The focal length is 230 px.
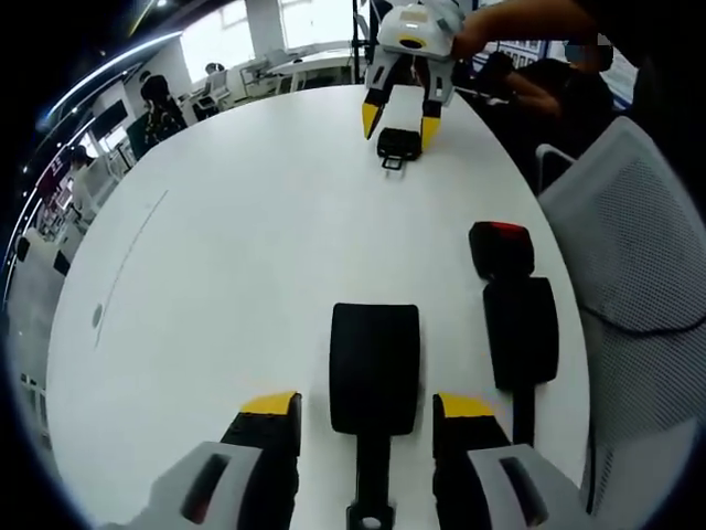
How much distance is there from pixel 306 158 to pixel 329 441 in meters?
0.297

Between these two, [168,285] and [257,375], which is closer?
[257,375]

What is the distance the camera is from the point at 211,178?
270mm

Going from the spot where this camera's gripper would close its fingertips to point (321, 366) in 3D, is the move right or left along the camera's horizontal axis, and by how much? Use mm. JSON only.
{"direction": "left", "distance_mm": 31}

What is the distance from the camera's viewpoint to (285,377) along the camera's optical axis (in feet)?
0.463

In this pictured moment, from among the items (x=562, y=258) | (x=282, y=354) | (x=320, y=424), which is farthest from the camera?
(x=562, y=258)

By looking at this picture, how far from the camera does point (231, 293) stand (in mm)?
173

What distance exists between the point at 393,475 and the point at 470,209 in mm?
232

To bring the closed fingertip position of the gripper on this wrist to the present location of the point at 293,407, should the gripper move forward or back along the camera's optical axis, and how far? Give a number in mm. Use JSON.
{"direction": "back", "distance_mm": 26}

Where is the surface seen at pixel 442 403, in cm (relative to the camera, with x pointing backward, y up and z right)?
(-9.0, -5.5, 3.5)

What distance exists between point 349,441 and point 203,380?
119mm

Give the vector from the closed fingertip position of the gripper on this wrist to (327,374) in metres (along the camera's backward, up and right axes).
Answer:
(-0.026, -0.002, -0.027)

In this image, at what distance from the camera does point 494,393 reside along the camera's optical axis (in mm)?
127

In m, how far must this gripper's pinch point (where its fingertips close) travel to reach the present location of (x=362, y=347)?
0.024

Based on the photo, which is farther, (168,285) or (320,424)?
(168,285)

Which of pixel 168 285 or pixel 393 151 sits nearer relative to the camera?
pixel 168 285

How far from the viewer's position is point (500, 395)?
0.126 m

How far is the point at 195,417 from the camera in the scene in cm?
12.3

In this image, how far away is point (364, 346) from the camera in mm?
119

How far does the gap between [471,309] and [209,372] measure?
8.06 inches

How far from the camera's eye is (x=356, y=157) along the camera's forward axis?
0.255m

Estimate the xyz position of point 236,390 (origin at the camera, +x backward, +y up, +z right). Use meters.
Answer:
(-0.136, -0.078, -0.090)

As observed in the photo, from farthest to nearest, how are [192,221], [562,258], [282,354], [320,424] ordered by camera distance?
[192,221] → [562,258] → [282,354] → [320,424]

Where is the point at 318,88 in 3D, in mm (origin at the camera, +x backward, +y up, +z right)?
(-477, 530, -125)

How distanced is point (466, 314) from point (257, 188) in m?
0.252

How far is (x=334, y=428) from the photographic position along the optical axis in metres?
0.107

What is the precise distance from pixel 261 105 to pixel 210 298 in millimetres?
578
